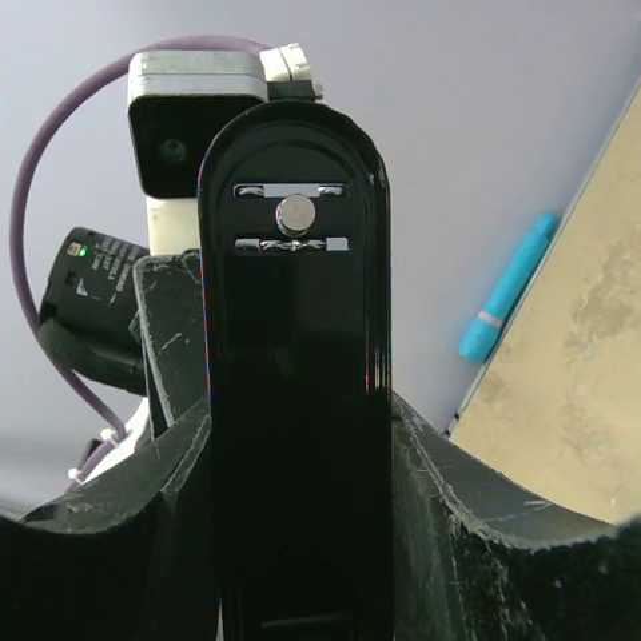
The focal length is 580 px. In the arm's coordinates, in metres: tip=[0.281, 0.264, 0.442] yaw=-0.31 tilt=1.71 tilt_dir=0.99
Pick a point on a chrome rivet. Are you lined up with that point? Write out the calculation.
Chrome rivet: pixel (297, 212)
Where the gripper would land if it went straight down: right of the picture
Gap right in the picture ≈ 0.053 m (as if seen from straight overhead; perspective puts the point's pixel left of the landing spot)
Gap up in the picture ≈ -0.009 m
Picture right, in the arm's axes = (cos(yaw), sin(yaw)) = (cos(-0.31), sin(-0.31)) = (0.952, -0.305)
Picture up, in the arm's axes = (-sin(yaw), cos(yaw)) = (0.305, 0.952)
Move = gap right × picture right + gap up × picture up = 0.053 × (0.952, -0.305) + (-0.009) × (0.305, 0.952) = (0.048, -0.025) m
Goal = tip + move = (0.281, 0.264) + (0.048, -0.025) = (0.329, 0.239) m
Length of the move = √(0.048² + (-0.025)²) = 0.054 m
Lined up (within 0.02 m)? 0.054 ≥ 0.02, so no
